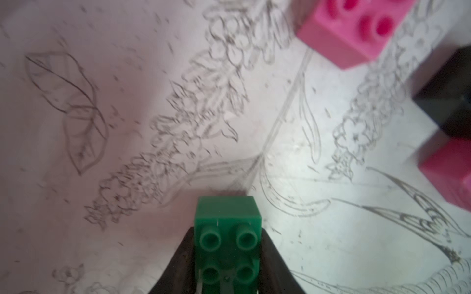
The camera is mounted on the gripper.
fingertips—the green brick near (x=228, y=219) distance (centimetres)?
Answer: 2.8 cm.
